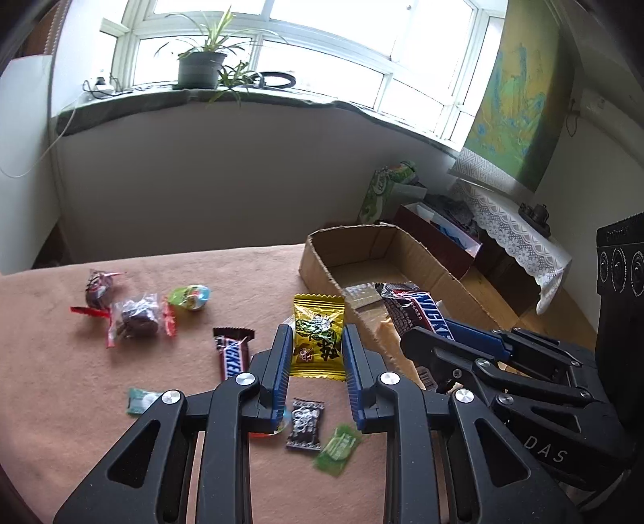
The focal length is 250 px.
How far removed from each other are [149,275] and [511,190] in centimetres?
196.4

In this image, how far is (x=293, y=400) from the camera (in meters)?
0.203

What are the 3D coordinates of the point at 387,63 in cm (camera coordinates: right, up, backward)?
(46.7, 135.6, -117.5)

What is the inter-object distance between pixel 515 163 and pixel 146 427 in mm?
1858

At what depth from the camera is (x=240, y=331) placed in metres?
0.226

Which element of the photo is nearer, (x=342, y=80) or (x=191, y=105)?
(x=191, y=105)

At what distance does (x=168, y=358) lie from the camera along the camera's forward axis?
0.645 ft

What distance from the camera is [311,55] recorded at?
41.18 inches

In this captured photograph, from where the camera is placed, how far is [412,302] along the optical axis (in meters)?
0.136

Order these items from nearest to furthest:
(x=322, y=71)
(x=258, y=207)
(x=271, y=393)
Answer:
1. (x=271, y=393)
2. (x=258, y=207)
3. (x=322, y=71)

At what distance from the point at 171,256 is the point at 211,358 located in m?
0.162

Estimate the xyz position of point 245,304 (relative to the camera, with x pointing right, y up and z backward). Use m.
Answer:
(-0.081, -0.040, -0.272)

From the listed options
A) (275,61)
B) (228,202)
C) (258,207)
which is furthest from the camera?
(275,61)

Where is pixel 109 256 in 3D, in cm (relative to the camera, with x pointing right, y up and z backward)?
(-70.7, 4.2, -62.4)

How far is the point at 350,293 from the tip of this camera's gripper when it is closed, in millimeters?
193

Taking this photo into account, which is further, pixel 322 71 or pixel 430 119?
pixel 430 119

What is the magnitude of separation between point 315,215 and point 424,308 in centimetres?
80.3

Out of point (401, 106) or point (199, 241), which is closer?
point (199, 241)

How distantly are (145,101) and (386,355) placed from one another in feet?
2.372

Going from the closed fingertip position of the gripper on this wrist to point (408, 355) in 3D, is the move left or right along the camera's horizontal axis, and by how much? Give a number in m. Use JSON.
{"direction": "right", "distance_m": 0.051}

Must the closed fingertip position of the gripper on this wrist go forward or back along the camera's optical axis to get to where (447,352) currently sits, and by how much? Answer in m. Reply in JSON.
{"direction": "back", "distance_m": 0.023}

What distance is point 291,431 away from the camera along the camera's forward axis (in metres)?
0.175

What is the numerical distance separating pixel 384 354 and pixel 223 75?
0.581 m

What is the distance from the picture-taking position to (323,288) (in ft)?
0.879

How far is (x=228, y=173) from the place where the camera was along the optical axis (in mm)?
654

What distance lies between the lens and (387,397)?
7.3 cm

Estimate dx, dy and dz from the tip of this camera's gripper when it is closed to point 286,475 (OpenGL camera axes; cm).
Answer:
(-2.4, -13.1, -1.6)
